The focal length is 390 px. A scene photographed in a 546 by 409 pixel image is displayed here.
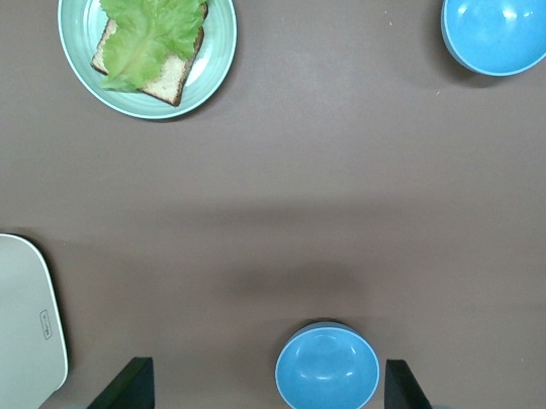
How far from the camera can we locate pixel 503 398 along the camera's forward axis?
0.547 m

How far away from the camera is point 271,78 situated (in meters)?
0.481

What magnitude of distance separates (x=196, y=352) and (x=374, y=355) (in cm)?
24.9

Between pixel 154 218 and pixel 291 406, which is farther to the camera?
pixel 291 406

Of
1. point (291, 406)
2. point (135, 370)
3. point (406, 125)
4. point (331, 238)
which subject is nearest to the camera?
point (135, 370)

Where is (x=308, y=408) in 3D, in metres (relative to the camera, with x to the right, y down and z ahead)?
(0.049, 0.277, 0.516)

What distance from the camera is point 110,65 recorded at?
0.452 metres

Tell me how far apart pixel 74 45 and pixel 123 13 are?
78 millimetres

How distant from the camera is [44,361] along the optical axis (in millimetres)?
500

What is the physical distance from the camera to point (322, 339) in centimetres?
53.3

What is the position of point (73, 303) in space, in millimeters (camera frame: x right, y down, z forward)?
(-275, 137, 549)

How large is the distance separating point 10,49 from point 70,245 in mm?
247

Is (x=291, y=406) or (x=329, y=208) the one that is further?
(x=291, y=406)

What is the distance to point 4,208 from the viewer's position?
0.527m

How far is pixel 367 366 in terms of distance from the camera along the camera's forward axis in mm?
507

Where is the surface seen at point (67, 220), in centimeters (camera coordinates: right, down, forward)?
(-26.9, 2.2, 52.7)

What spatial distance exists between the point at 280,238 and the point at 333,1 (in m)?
0.295

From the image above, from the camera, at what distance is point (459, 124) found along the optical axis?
479mm

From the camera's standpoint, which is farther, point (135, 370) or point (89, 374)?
point (89, 374)

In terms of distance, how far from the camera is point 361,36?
18.37 inches

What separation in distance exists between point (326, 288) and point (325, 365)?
111 millimetres

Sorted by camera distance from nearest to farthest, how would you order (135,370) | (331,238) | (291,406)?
(135,370)
(331,238)
(291,406)

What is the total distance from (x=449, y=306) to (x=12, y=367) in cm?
54.2
